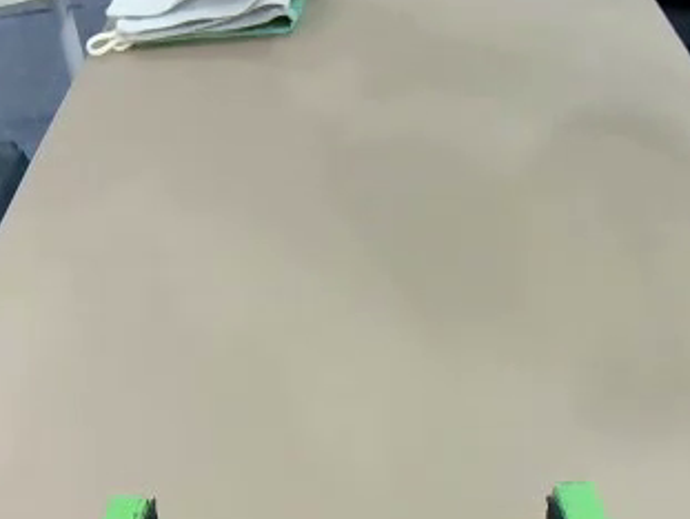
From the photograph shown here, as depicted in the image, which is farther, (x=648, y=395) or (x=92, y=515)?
(x=648, y=395)

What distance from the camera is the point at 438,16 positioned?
30.98 inches

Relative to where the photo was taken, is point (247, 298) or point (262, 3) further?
point (262, 3)

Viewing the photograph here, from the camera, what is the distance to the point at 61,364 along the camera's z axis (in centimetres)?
48.2

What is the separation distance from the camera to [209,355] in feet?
1.577

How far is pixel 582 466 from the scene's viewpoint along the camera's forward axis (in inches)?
16.16

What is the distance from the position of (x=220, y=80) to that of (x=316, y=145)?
142mm

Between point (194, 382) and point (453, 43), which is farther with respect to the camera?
point (453, 43)

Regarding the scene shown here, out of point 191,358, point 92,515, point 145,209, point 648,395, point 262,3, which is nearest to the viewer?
point 92,515

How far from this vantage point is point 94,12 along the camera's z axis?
2.861 meters

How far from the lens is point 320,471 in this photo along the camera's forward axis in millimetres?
419

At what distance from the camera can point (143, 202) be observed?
0.595 metres

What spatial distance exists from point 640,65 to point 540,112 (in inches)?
5.54

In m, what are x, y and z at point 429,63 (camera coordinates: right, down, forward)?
(0.076, -0.180, 0.719)

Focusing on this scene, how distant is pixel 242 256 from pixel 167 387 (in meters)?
0.117

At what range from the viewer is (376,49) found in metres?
0.741

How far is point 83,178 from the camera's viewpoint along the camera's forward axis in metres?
0.624

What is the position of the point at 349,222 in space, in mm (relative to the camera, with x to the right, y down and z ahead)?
(3, -26, 562)

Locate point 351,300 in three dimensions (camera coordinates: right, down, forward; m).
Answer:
(0.004, 0.026, 0.509)

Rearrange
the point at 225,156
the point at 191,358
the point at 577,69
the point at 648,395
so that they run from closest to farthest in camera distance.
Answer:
1. the point at 648,395
2. the point at 191,358
3. the point at 225,156
4. the point at 577,69

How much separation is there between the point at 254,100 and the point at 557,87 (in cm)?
26.6

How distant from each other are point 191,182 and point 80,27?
2.453 metres

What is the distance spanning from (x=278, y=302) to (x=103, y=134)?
268 mm
